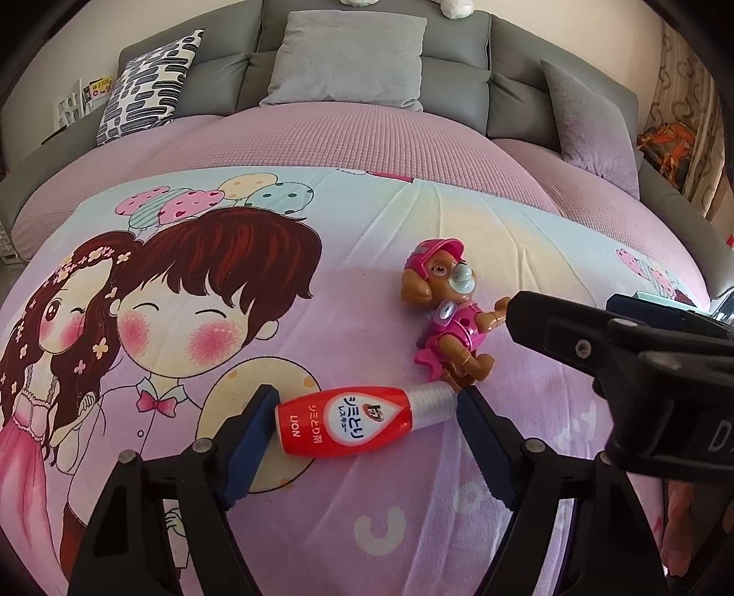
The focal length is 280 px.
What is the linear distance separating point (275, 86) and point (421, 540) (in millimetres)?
816

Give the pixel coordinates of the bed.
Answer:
(413,220)

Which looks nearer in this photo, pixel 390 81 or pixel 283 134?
pixel 283 134

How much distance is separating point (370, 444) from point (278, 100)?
74.1cm

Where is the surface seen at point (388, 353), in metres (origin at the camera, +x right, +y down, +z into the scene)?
(0.011, 0.018, 0.136)

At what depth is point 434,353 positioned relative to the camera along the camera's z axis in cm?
12.5

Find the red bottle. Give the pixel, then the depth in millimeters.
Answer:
(356, 421), 100 millimeters

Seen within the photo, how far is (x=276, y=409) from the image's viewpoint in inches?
3.99

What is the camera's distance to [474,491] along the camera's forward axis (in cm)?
9.9

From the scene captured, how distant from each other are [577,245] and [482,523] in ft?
0.931

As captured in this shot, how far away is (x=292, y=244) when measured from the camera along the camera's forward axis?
176 mm

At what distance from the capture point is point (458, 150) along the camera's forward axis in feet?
1.248

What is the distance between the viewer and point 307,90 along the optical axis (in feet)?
1.659

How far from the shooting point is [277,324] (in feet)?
0.456

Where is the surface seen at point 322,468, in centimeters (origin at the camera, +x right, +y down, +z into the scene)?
(-1.8, 6.3, 10.3)

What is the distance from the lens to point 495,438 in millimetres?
77

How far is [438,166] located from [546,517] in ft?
1.247

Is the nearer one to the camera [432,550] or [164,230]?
[432,550]

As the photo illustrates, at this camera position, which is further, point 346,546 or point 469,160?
point 469,160
